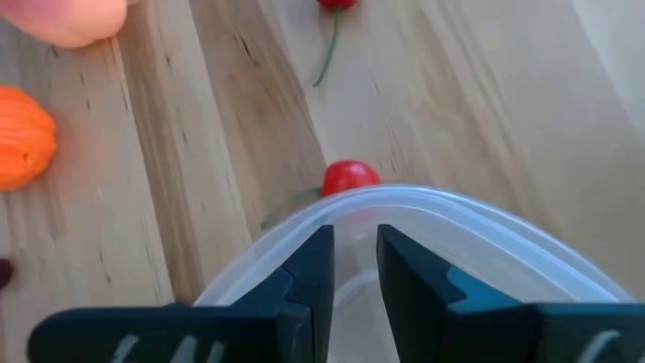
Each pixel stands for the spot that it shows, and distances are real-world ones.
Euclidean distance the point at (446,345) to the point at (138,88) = 18 cm
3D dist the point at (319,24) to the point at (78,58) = 13 cm
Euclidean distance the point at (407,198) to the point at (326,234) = 6 cm
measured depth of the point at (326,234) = 10 cm
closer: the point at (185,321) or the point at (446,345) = the point at (185,321)
